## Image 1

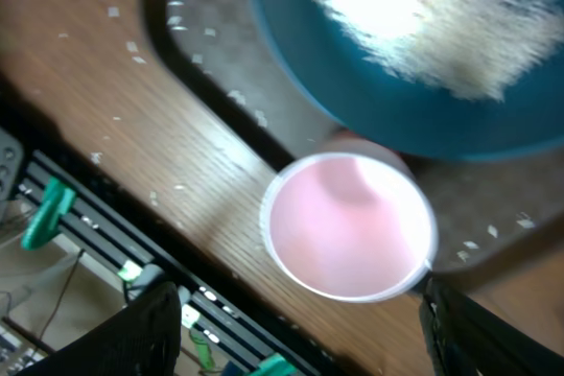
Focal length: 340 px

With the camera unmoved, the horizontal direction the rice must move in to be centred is left.
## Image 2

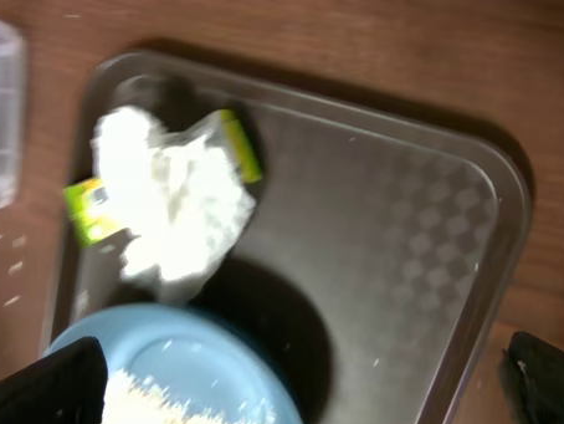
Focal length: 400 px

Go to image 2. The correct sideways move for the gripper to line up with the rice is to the left.
